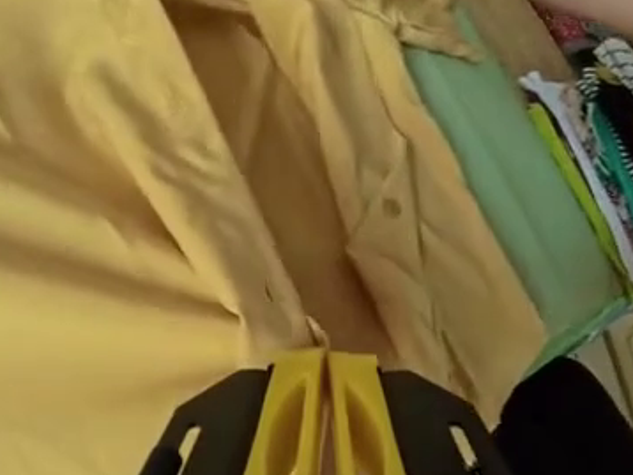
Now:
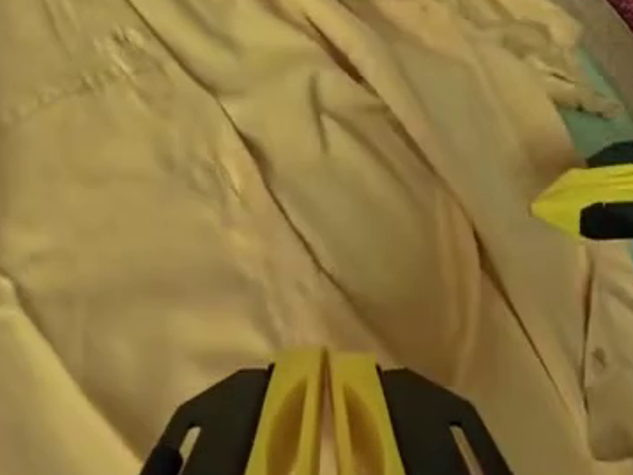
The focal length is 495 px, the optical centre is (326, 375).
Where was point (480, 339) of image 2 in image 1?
[255, 135]
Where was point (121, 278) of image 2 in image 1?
[20, 53]
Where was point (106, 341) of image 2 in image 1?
[1, 77]
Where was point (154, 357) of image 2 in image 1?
[24, 88]
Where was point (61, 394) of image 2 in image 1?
out of view
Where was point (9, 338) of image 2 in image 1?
out of view
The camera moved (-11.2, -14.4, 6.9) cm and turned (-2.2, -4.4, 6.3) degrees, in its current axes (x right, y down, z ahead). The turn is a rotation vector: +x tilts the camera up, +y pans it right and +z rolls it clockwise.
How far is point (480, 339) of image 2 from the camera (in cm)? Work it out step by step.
Match in image 1: (255, 135)
Lens distortion: too large to triangulate
Depth by eye: about 22.5 cm
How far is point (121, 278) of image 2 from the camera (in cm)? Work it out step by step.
Match in image 1: (20, 53)
Lens distortion: too large to triangulate
Depth by eye: about 16.0 cm
